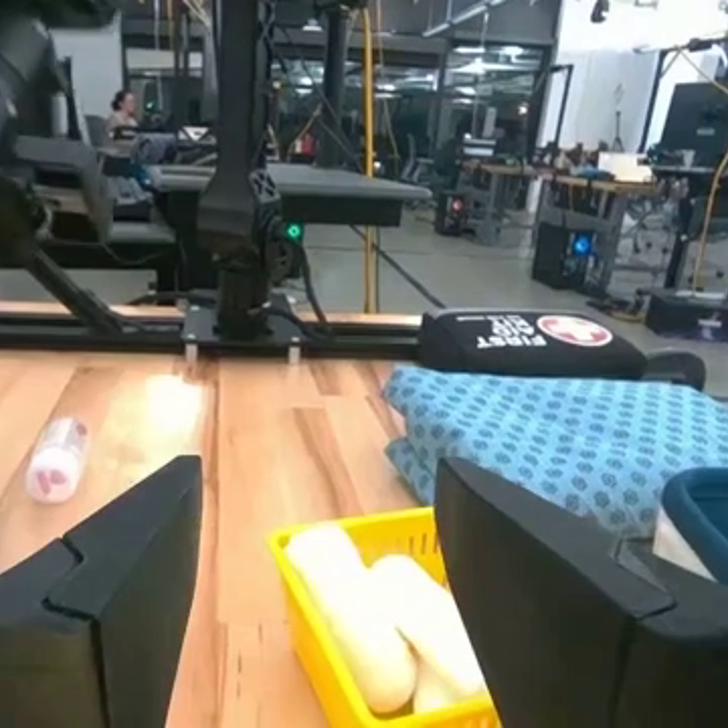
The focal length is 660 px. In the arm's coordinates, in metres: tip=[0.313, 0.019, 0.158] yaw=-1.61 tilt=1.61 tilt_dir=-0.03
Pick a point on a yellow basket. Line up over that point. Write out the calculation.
Yellow basket: at (399, 532)
Going straight down, the gripper lands: below the picture
Error right in the picture ≈ 0.059 m
Error up in the picture ≈ 0.179 m
Picture right, in the arm's axes = (cos(yaw), sin(yaw)) = (cos(-1.61), sin(-1.61)) = (-0.039, -0.999)
Picture up, in the arm's axes = (-sin(yaw), cos(yaw)) = (0.999, -0.039)
Move = error right × picture right + error up × picture up = 0.059 × (-0.039, -0.999) + 0.179 × (0.999, -0.039) = (0.177, -0.066) m
New position = tip + move = (0.313, 0.019) + (0.177, -0.066) = (0.490, -0.047) m
Length of the move = √(0.177² + (-0.066)²) = 0.189 m
Lined up already (within 0.02 m)? 0.189 ≥ 0.02, so no
